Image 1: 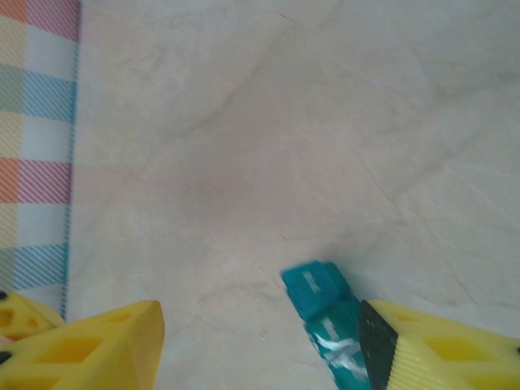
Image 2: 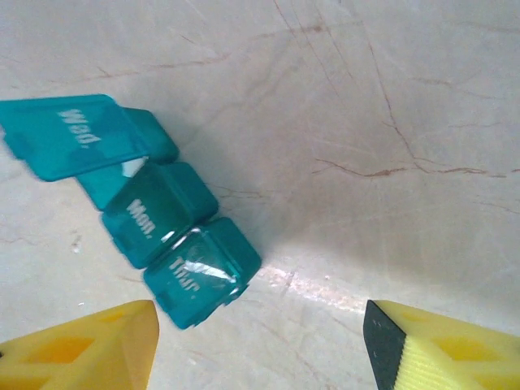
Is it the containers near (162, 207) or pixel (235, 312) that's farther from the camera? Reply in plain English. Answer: Pixel (235, 312) sits farther back.
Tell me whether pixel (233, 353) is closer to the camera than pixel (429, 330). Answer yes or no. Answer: no
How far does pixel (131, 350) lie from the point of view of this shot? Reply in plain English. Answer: Roughly 7.5 cm from the viewpoint.
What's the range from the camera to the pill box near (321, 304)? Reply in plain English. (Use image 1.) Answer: Around 20.4 cm.
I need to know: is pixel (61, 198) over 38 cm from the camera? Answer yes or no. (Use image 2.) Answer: no
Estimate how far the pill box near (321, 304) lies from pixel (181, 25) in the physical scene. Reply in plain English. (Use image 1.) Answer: ~35.5 cm
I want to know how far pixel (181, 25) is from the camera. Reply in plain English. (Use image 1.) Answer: That's 38.4 cm.
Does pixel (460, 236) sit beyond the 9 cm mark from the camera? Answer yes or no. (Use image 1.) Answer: yes
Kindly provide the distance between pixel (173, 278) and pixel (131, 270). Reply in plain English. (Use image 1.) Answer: Around 10.5 cm.
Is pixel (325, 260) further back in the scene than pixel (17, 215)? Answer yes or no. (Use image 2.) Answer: no
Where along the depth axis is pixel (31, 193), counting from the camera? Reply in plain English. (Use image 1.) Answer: Roughly 63.7 cm.
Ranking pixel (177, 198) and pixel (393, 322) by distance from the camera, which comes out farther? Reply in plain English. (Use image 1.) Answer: Probably pixel (177, 198).
